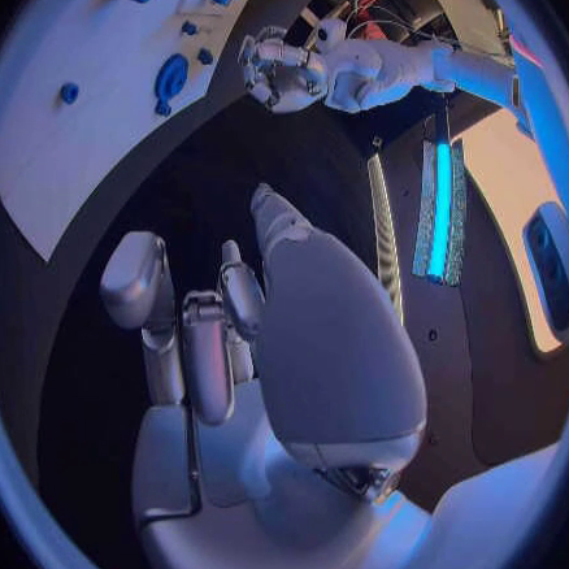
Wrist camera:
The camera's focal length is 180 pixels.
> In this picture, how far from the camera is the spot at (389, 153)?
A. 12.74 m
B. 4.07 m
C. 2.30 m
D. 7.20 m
C.
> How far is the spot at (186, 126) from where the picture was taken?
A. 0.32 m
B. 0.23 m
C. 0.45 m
A.
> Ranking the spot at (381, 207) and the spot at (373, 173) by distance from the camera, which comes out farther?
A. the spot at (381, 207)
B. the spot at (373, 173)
B.
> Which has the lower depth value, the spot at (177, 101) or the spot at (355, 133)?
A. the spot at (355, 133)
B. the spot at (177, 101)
B.
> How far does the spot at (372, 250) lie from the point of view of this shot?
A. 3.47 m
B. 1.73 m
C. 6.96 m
B.
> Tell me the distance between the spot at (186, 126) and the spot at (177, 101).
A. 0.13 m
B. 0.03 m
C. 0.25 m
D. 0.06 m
A.
